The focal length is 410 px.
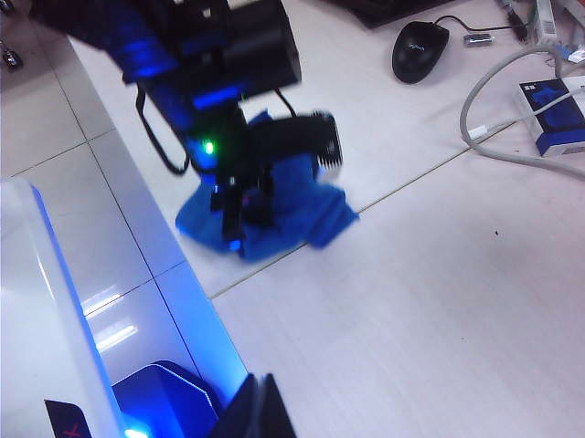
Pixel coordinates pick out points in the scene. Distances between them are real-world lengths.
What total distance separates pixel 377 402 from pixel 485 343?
0.116 m

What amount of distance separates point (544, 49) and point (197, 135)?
497 mm

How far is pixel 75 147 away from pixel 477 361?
4.703ft

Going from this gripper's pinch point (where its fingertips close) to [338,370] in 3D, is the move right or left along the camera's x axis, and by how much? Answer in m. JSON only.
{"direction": "right", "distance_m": 0.047}

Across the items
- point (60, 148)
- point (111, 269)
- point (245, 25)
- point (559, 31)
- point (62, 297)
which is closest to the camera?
point (245, 25)

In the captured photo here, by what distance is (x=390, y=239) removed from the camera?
44.3cm

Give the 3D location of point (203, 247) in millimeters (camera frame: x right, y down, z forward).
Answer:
(-102, 32, 447)

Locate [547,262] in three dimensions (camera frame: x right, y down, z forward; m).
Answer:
(0.253, 0.045, 0.424)

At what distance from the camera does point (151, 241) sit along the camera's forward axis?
123.6cm

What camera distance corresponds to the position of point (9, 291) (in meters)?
0.397

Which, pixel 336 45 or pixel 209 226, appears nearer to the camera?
pixel 209 226

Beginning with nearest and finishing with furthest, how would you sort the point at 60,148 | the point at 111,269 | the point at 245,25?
1. the point at 245,25
2. the point at 111,269
3. the point at 60,148

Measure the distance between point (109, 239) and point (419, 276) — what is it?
1.072m

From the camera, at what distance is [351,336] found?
39.7 cm

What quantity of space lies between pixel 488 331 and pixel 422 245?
0.103m

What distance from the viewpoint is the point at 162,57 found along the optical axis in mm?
254

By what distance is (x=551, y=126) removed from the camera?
0.477 metres

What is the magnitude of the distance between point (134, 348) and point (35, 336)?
2.577ft

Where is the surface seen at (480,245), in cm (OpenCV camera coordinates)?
(19.1, 3.0, 43.6)

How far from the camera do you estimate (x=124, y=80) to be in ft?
0.888

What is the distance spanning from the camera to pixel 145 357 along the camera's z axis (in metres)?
1.084

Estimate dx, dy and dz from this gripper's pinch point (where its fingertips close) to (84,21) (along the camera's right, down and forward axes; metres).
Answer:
(-0.108, -0.145, 0.133)

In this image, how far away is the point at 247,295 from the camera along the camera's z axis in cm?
42.0

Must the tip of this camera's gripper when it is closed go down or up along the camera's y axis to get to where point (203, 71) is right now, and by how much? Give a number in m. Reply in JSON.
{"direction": "up", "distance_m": 0.133}

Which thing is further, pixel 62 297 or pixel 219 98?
pixel 62 297

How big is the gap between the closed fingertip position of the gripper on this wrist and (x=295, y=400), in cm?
30.4

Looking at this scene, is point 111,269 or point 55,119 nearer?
point 111,269
